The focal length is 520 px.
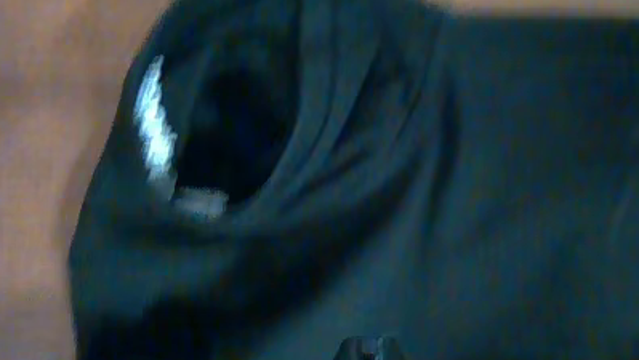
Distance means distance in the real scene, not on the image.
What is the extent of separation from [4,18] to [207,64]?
82mm

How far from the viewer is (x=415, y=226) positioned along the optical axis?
0.22 meters

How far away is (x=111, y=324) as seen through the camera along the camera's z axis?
20.1 centimetres

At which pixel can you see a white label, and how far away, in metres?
(151, 124), 0.200 metres

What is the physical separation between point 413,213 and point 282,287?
0.202 ft

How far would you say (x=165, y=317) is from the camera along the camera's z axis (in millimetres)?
202

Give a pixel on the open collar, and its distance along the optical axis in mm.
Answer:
(261, 100), 214 mm

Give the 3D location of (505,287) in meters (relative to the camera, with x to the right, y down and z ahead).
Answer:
(0.081, 0.047, 0.220)

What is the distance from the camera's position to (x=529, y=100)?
0.770ft

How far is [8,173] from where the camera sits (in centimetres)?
21.0

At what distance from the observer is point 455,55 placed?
23.4 cm

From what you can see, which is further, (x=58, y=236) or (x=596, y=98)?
(x=596, y=98)

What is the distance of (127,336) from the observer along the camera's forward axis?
0.656 ft

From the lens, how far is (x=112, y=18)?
22.3cm

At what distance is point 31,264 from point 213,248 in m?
0.07

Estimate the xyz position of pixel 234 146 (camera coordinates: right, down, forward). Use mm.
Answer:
(-33, -13, 211)

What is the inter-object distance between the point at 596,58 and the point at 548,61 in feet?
0.09

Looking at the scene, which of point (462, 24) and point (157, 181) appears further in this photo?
point (462, 24)
